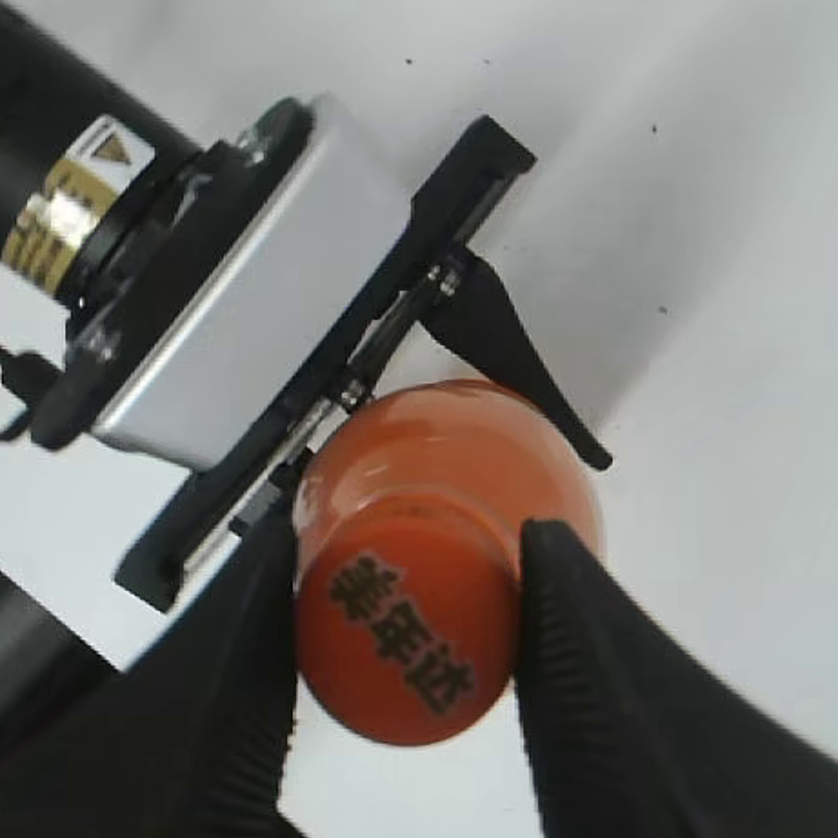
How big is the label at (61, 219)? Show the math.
True size ≈ 4.5 cm
Edge pixels: (22, 273), (127, 129)
Apparent size = √((127 - 22)² + (273 - 129)²) = 178 px
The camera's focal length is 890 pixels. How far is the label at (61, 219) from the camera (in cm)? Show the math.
Distance = focal length · true size / apparent size = 890 · 4.5 / 178 = 22.5 cm
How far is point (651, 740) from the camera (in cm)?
7.1
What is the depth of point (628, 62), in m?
0.33
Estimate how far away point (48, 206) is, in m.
0.21
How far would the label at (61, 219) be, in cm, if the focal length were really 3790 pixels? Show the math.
Distance = focal length · true size / apparent size = 3790 · 4.5 / 178 = 95.8 cm
